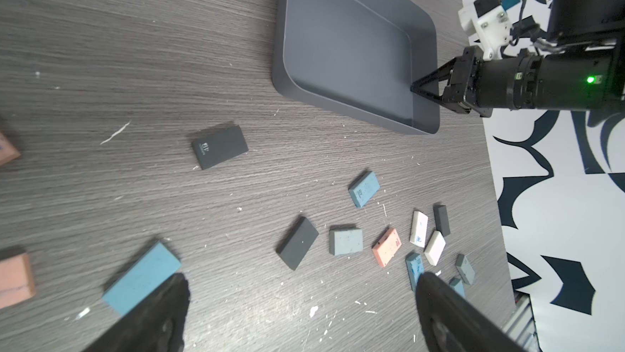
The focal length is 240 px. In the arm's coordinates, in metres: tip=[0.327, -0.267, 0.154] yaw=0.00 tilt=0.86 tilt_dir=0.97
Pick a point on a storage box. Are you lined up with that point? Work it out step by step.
Storage box: at (349, 47)
Going straight down, the gripper lands at: (210, 244)
Gap right in the image ≈ 0.168 m
Gap up in the image ≈ 0.234 m
Image right, in the arm's axes = (cos(yaw), sin(yaw)) = (cos(0.00), sin(0.00)) = (1.000, 0.000)
Image up, in the arm's axes = (-sin(yaw), cos(yaw)) = (0.000, 1.000)
Move = gap right · image right + gap up · image up = 0.168 · (1.000, 0.000) + 0.234 · (0.000, 1.000) = (0.168, 0.234) m
Goal = tip + move = (0.327, -0.267) + (0.168, 0.234) = (0.495, -0.033) m
Distance to move = √(0.168² + 0.234²) = 0.288 m
Lined up (within 0.02 m)? 0.288 ≥ 0.02, so no
